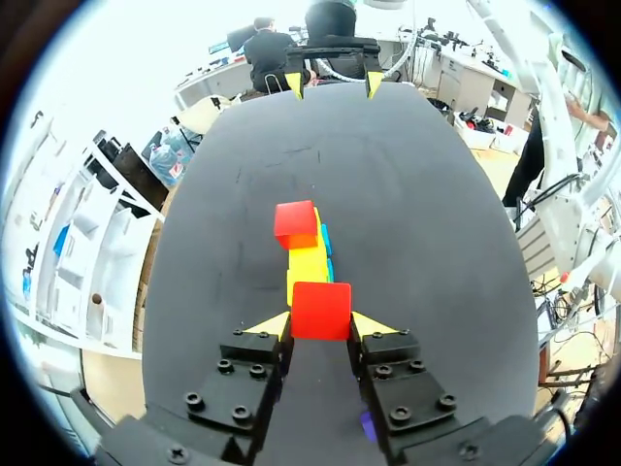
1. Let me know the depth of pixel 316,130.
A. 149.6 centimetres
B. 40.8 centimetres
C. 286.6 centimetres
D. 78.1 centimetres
B
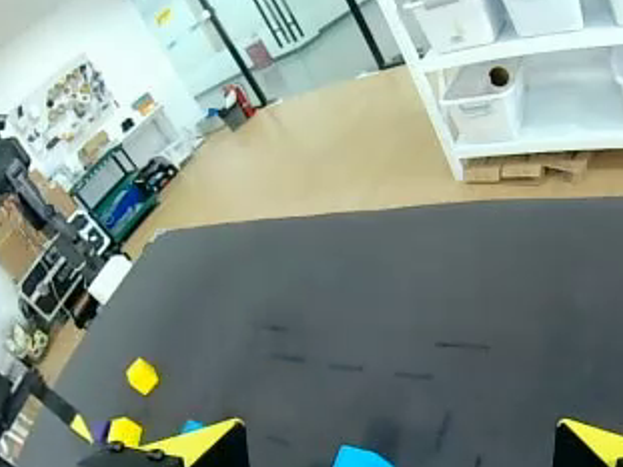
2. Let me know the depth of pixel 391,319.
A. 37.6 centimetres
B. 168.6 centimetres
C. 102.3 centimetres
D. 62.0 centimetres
A
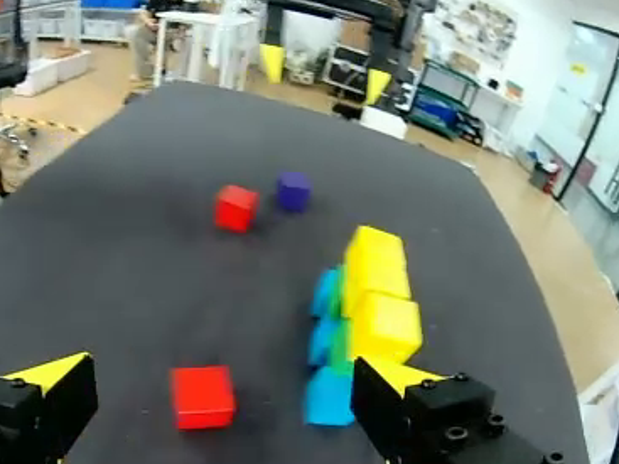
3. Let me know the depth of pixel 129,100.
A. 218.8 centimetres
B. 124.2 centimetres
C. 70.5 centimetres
A
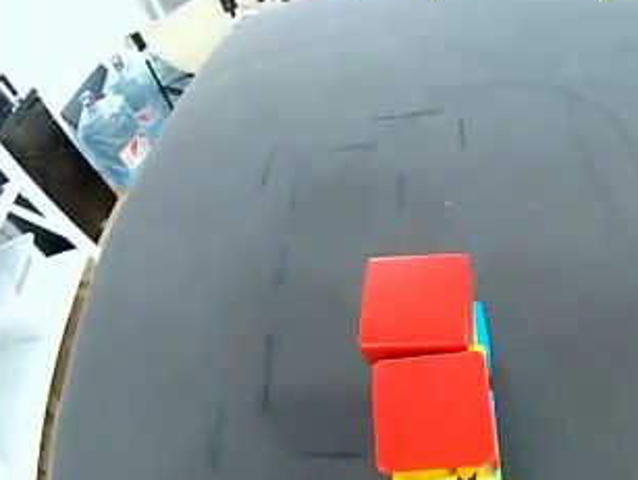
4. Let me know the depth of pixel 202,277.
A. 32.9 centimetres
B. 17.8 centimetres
A
